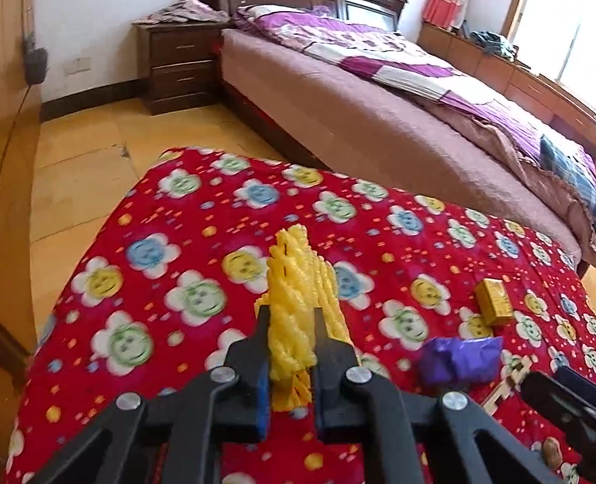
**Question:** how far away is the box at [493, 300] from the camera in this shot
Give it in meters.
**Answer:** 0.225 m

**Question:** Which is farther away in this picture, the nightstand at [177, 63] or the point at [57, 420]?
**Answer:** the nightstand at [177, 63]

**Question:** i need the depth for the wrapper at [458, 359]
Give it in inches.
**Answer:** 6.7 in

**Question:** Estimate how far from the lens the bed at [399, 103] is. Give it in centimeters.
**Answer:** 94.1 cm

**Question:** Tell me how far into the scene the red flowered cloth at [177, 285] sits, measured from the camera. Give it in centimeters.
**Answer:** 20.2 cm

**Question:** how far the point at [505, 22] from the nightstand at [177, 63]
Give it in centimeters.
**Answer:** 332.7 cm

